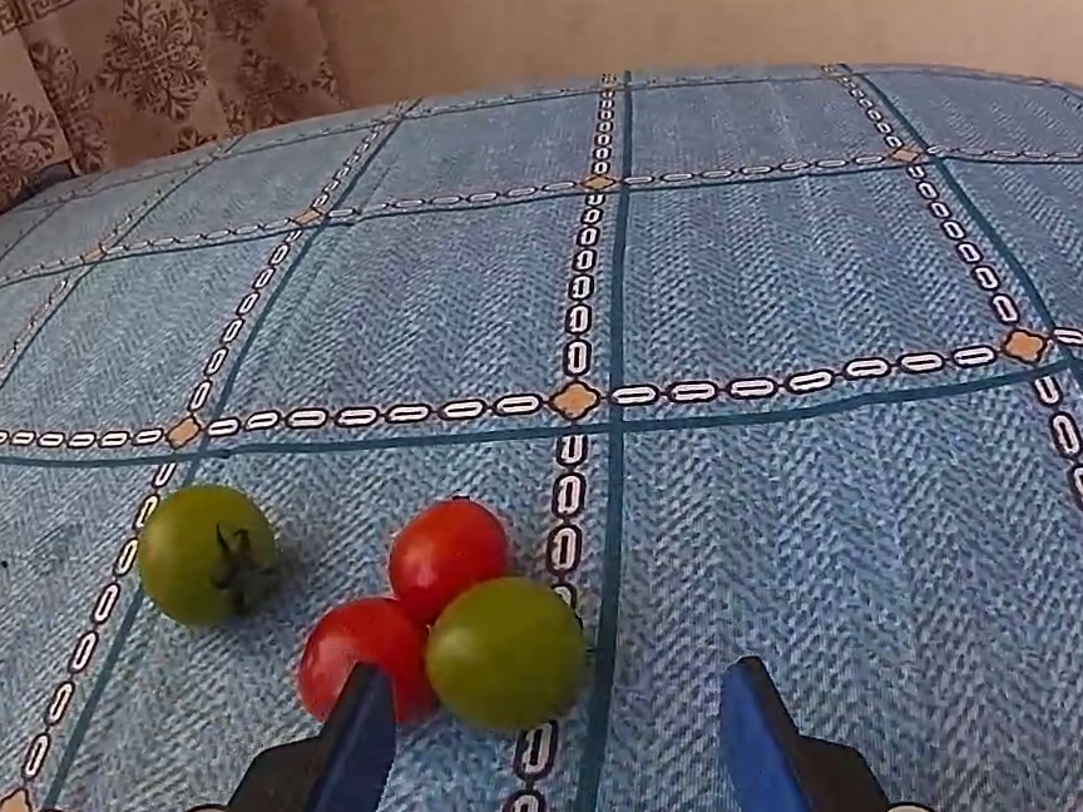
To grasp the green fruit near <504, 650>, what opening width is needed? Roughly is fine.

3 centimetres

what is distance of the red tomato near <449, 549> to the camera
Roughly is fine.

15 centimetres

